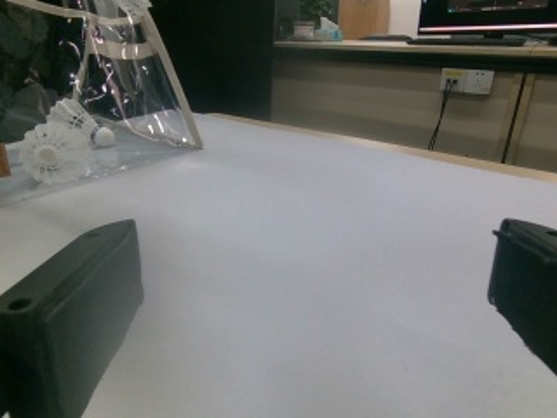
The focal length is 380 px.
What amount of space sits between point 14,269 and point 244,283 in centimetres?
15.5

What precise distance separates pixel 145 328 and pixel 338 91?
151.1 centimetres

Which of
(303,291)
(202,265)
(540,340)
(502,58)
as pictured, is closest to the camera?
(540,340)

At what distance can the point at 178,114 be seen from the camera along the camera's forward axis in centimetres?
47.6

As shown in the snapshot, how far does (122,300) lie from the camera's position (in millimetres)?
72

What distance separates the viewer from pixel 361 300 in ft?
0.723

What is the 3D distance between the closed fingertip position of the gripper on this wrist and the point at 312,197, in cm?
24.4

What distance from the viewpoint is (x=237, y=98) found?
4.138ft

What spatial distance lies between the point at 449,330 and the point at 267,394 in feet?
0.334

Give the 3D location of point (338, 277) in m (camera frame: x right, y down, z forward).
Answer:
(0.038, 0.044, 0.240)

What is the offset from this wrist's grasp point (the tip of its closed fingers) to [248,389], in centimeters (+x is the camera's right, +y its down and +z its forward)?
(-2.3, 7.4, 5.6)

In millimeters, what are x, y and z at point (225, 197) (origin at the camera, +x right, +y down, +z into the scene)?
(-50, -11, 357)

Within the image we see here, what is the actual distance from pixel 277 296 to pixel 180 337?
6.0 cm

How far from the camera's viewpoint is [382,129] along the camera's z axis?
150.0cm

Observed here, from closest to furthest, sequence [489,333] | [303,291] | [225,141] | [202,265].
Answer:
[489,333] → [303,291] → [202,265] → [225,141]

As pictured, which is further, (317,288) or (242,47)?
(242,47)

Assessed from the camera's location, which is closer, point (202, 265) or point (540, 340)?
point (540, 340)

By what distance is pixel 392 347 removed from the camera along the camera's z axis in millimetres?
188

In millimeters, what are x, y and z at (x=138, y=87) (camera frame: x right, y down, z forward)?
(-161, -139, 435)

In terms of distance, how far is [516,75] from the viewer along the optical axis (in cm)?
116.5

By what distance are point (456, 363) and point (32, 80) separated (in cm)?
41.4

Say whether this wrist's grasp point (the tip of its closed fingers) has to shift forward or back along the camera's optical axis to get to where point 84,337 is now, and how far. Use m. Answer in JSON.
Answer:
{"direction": "back", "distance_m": 0.052}

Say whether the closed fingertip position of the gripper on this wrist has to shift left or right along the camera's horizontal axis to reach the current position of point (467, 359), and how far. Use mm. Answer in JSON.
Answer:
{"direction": "right", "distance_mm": 81}

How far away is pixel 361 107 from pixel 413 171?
1191mm

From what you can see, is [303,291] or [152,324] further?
[303,291]

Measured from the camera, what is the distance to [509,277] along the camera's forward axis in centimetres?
7.8

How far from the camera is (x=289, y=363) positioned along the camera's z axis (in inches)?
7.11
